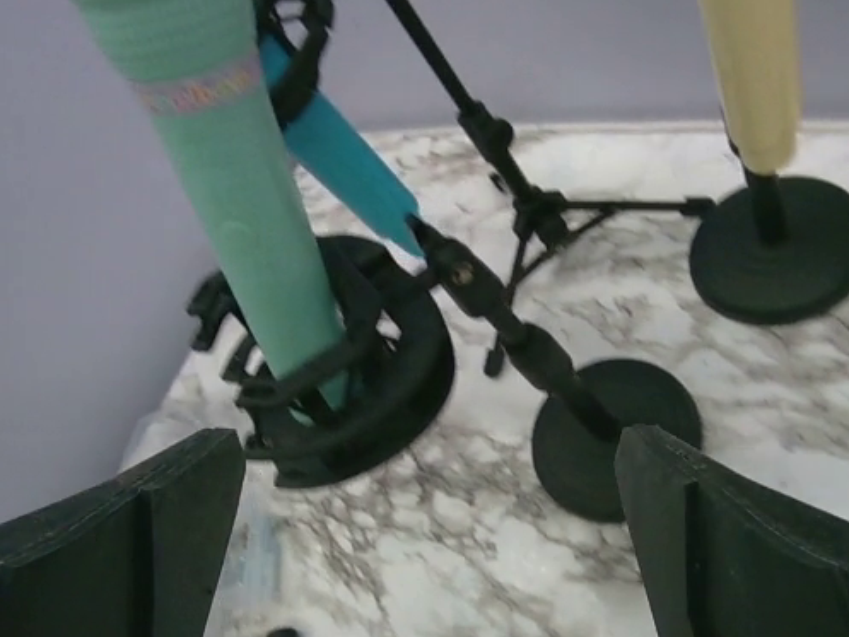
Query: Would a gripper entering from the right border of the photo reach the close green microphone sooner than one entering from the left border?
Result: no
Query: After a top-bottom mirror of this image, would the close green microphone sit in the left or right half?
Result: left
